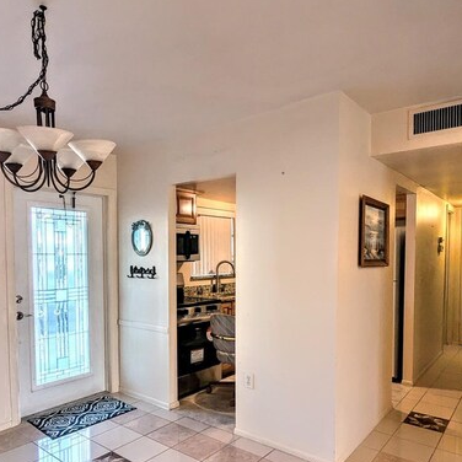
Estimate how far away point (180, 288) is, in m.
4.266
